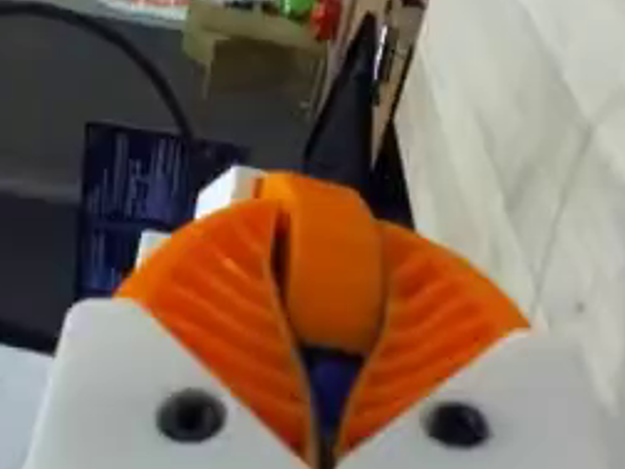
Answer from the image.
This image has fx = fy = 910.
How much extra distance from the camera does the spot at pixel (546, 137) have compared with the spot at pixel (135, 378)? Round it. Say it as you would aloud.
Thirty-five centimetres
Length of the straight line joining the spot at pixel (16, 433) and the spot at pixel (333, 318)? Round it. Say it as you would aloud.
Sixteen centimetres
the depth at the spot at pixel (407, 167)? Round it. Say it as you would aloud.
Eighty-two centimetres
How far from the camera would you say the spot at pixel (539, 169) is? Round it. Say it as you would aloud.
Fifty centimetres
What is the distance between the camera and the spot at pixel (571, 299)? Round it. Say it as you would aloud.
Forty-three centimetres
Which one is more distant from the lens: the spot at pixel (333, 318) or the spot at pixel (16, 433)?
The spot at pixel (16, 433)
